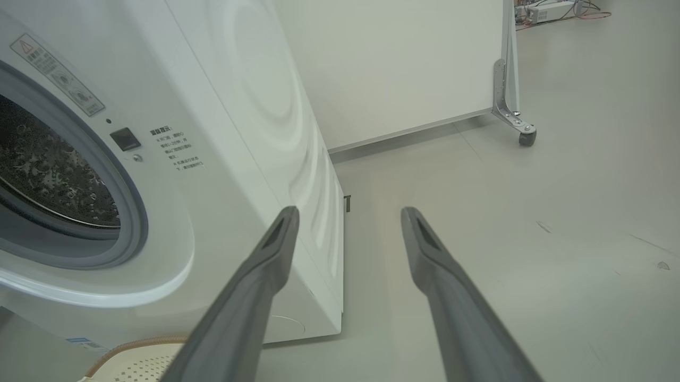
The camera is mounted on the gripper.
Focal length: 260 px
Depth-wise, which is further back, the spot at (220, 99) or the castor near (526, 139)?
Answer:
The castor near (526, 139) lies farther out.
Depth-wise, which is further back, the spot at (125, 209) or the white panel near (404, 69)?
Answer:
The white panel near (404, 69) lies farther out.
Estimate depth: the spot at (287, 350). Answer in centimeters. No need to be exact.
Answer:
It's 52 cm away.
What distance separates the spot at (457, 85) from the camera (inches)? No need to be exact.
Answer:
Around 33 in.
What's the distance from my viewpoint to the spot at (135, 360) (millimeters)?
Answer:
It's roughly 469 mm from the lens.
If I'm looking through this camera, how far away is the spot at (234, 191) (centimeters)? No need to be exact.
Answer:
The camera is 27 cm from the spot at (234, 191).
